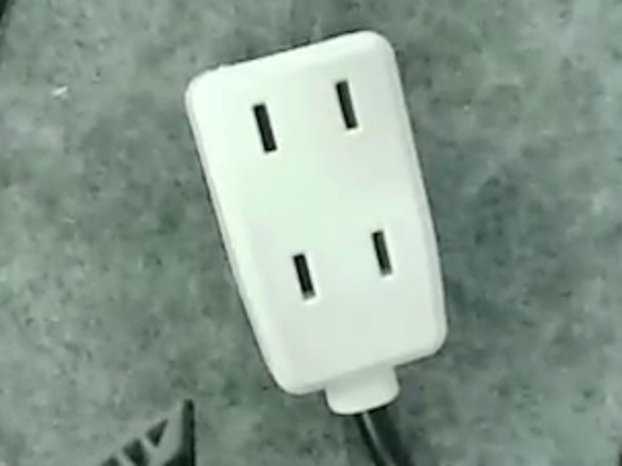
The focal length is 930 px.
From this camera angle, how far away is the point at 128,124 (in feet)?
0.50

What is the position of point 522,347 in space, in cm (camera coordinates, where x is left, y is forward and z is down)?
(-3.7, 16.0, 2.0)

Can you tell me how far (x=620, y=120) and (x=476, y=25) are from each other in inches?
1.19

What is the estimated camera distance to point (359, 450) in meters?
0.16

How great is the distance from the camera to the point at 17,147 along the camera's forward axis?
0.15 meters

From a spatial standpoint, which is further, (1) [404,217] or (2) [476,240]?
(2) [476,240]

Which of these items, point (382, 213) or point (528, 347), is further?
point (528, 347)

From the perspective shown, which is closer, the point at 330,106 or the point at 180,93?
the point at 330,106

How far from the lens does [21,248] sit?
14.9 cm

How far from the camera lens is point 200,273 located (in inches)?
6.00

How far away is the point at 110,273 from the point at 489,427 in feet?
0.23

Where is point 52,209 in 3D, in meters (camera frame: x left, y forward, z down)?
(0.042, 0.149, -0.004)

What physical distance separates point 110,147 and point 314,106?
1.52 inches

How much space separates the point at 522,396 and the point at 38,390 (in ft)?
0.27

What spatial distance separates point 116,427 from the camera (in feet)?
0.49

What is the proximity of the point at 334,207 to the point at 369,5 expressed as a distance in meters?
0.04

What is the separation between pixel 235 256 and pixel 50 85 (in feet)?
0.14

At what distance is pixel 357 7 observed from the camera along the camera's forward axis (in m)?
0.16

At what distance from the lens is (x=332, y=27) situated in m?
0.16

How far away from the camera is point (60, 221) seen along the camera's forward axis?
150 millimetres

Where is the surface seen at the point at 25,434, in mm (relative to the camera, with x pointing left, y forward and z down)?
(46, 148, 32)
